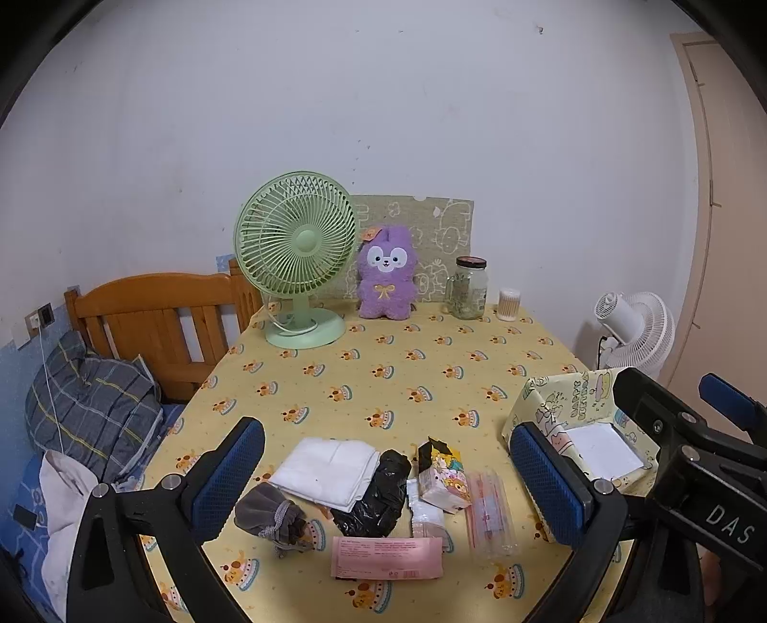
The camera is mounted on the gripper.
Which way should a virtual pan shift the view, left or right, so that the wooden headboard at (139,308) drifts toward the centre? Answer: Left
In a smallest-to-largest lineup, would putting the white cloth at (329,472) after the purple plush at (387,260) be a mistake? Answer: Yes
